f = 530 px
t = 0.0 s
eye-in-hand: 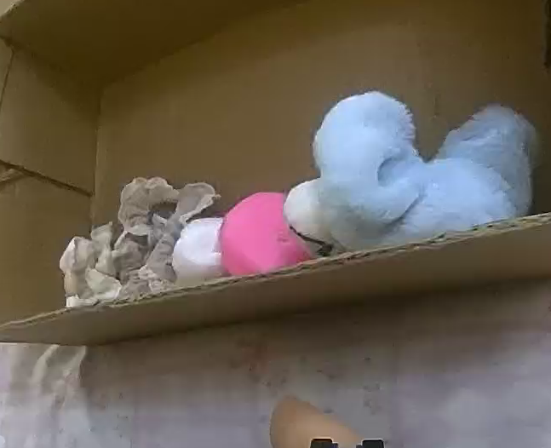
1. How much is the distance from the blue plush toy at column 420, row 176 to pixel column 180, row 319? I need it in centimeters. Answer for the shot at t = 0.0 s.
Estimated: 10.3 cm.
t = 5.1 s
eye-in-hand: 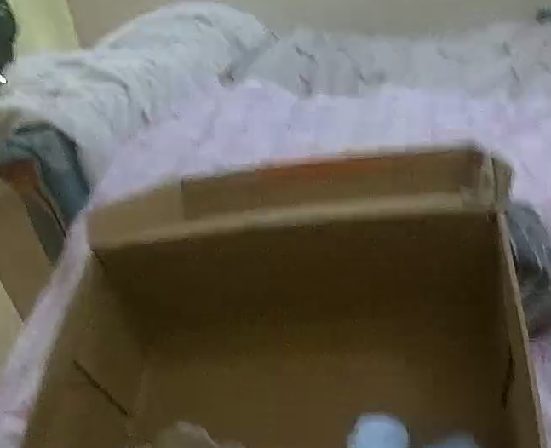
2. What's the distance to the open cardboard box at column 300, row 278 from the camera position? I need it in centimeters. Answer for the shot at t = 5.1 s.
Roughly 35.8 cm from the viewpoint.
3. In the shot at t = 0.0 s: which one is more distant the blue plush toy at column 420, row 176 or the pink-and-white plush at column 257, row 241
The pink-and-white plush is the farther one.
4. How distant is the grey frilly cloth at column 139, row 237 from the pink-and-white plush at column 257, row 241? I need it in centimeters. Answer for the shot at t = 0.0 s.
About 8.7 cm apart.
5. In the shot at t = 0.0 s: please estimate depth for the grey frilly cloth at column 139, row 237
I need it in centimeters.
I'd say 26.3 cm.
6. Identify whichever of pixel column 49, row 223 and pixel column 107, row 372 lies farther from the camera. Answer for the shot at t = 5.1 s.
Pixel column 49, row 223, I'd say.
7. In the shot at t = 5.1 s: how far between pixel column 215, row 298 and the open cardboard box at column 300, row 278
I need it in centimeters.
It comes to 6.9 cm.
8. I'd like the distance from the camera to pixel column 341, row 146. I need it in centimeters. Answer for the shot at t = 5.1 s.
The depth is 81.9 cm.
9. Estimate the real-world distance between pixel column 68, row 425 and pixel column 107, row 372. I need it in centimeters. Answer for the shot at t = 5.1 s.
Straight line: 5.9 cm.
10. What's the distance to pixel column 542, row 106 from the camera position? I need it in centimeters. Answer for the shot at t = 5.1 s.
It's about 81.7 cm away.
